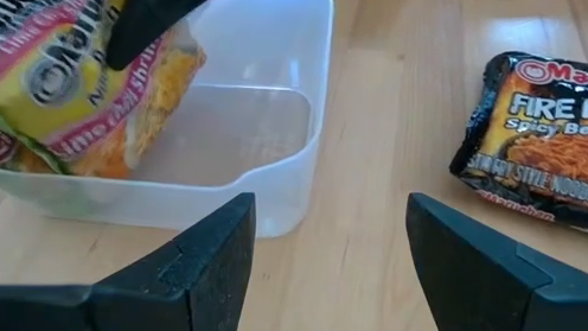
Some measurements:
need to line up on the yellow shrimp pack seen at (x=85, y=112), how much each way
Options: right: 4 inches, up: 0 inches | left: 4 inches, up: 0 inches
=> left: 4 inches, up: 0 inches
Could you estimate how far the black Maruchan noodle packet seen at (x=563, y=156) is from the fingertips of the gripper?
Options: 5 inches | 7 inches
=> 7 inches
How far forward of the tool tip is the yellow shrimp pack seen at (x=85, y=112), along the tool axis?
Options: 6 inches | 18 inches | 3 inches | 10 inches
=> 3 inches
